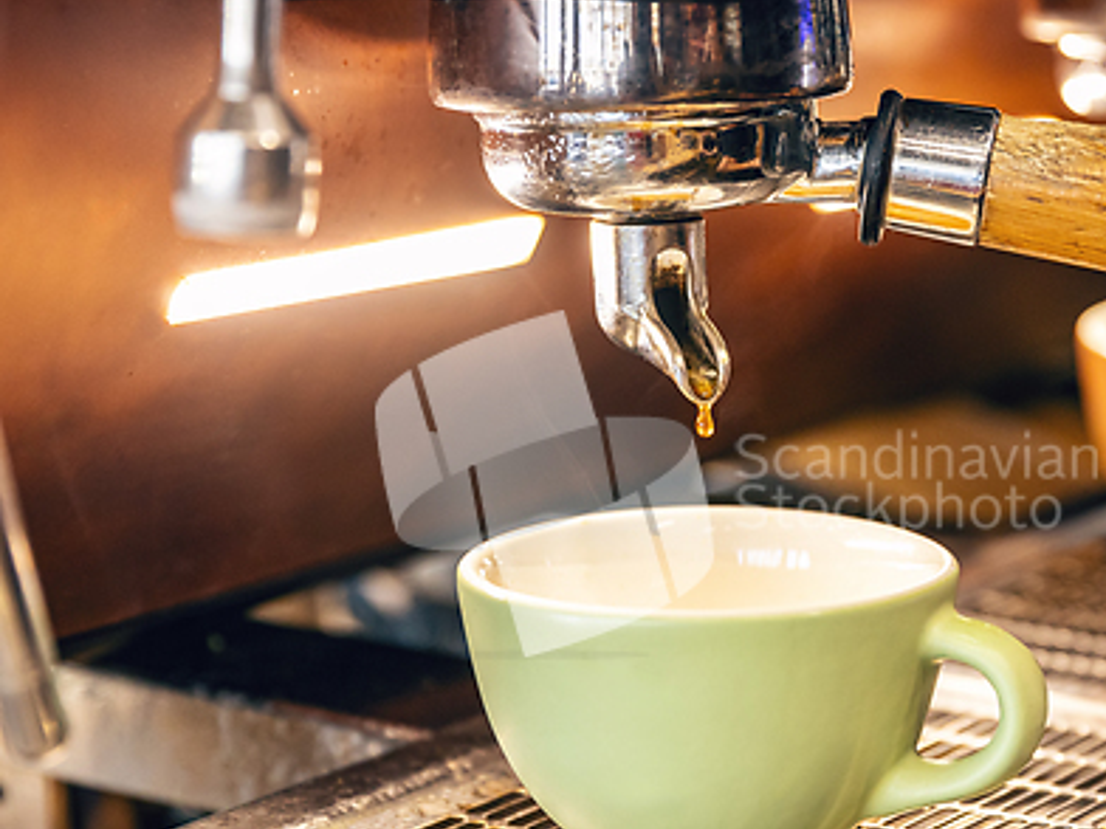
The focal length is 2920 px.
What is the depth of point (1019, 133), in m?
0.578
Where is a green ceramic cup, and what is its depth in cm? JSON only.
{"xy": [732, 683], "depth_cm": 54.0}
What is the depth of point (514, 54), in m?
0.532
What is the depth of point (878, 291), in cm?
79.5
